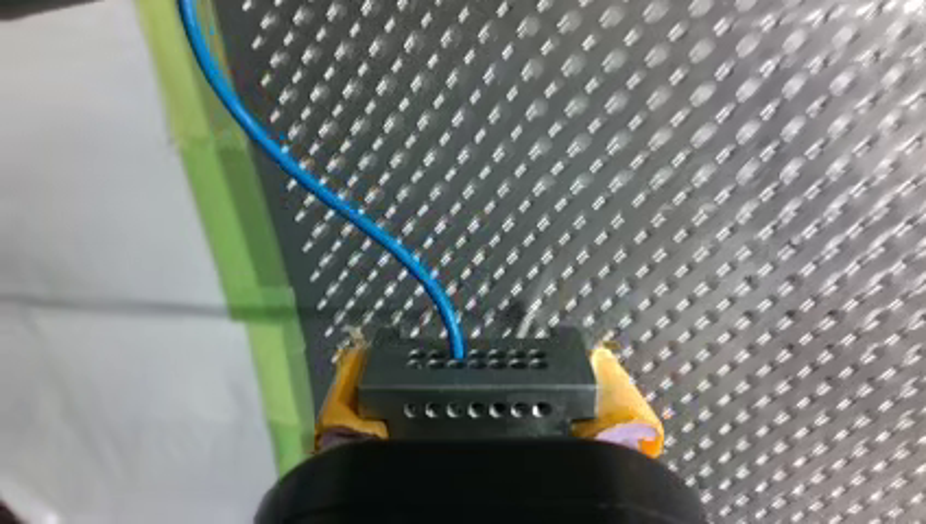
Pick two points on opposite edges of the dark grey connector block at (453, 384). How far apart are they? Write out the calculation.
Real span ≈ 4.0 cm
Endpoints: (358, 387), (594, 381)
Span in pixels = √((594 − 358)² + (387 − 381)²) = 236 px
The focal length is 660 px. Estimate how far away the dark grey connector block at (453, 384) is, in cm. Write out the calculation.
Depth = focal length × real span ÷ span in pixels = 660 × 4.0 ÷ 236 = 11.2 cm
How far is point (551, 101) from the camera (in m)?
0.33
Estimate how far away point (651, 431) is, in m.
0.12
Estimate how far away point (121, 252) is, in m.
0.45
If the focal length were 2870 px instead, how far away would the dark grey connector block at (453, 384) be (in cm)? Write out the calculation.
Depth = focal length × real span ÷ span in pixels = 2870 × 4.0 ÷ 236 = 48.6 cm
